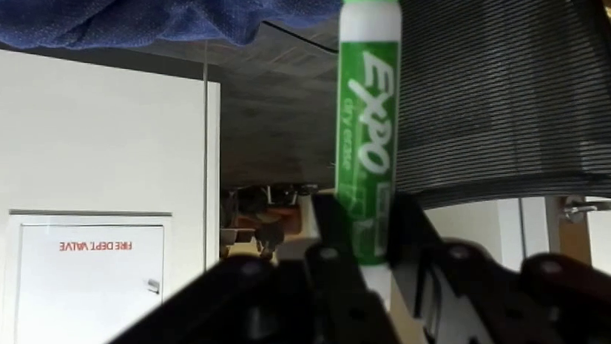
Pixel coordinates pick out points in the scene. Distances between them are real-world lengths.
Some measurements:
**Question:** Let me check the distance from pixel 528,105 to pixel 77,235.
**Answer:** 2.3 m

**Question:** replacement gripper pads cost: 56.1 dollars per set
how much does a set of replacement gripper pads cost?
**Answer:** a set costs 56.1 dollars.

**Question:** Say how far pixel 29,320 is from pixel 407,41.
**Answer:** 2.3 m

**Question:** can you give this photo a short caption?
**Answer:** a robot gripper holding a green expo dry erase marker in an upside-down view of a room.

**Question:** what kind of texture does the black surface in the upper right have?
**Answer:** it has a ribbed, mesh-like texture with lots of fine lines.

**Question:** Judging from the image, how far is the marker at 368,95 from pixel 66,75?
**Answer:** 2.9 m

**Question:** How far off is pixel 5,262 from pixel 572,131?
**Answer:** 2.4 m

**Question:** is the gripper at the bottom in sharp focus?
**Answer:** no, the dark gripper at the bottom looks blurry.

